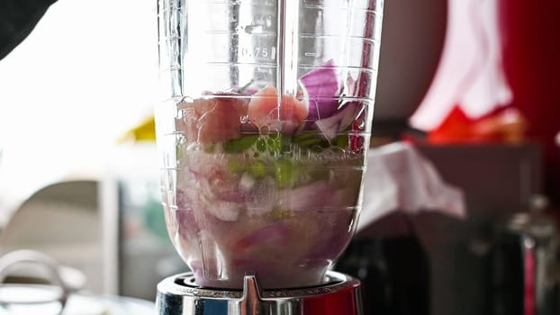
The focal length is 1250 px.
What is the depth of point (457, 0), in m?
1.605
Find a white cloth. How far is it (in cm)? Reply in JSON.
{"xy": [405, 185], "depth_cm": 125.8}
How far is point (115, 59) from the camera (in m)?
1.858
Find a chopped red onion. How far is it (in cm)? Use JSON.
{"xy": [320, 91], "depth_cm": 81.0}
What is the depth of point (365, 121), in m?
0.827
